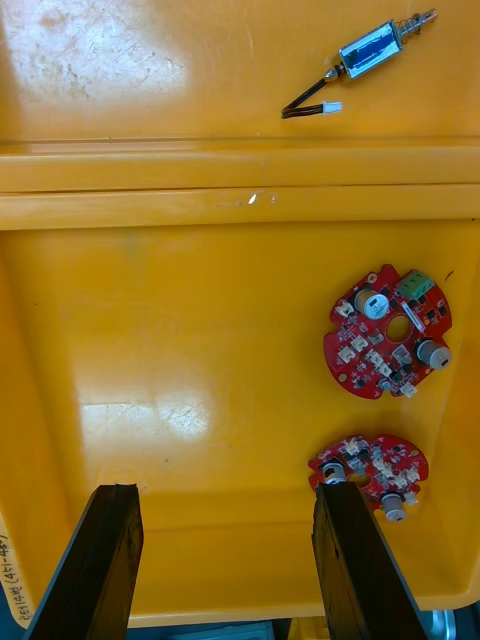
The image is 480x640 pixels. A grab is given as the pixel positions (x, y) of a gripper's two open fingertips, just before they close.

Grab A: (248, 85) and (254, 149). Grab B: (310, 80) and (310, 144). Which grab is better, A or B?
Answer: B

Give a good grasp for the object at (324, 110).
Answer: [[300, 86], [303, 142]]

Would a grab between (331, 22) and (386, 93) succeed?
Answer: Yes

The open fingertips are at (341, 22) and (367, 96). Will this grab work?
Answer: Yes

